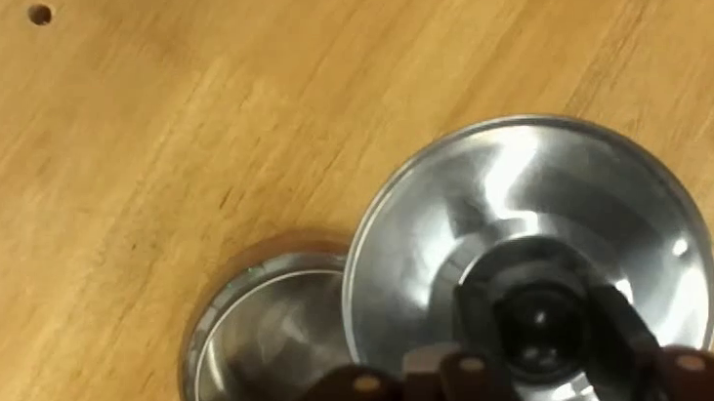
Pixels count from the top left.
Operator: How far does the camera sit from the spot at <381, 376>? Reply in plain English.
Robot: The distance from the camera to the spot at <381, 376> is 120 mm.
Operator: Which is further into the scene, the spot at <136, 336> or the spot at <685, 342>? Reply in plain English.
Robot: Seen from the camera, of the spot at <136, 336> and the spot at <685, 342> the further one is the spot at <136, 336>.
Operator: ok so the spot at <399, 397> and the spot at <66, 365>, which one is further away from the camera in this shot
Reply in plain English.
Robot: Checking the spot at <399, 397> against the spot at <66, 365>, the farther from the camera turns out to be the spot at <66, 365>.
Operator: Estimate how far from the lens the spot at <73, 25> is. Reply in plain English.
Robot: Seen from the camera, the spot at <73, 25> lies at a depth of 336 mm.
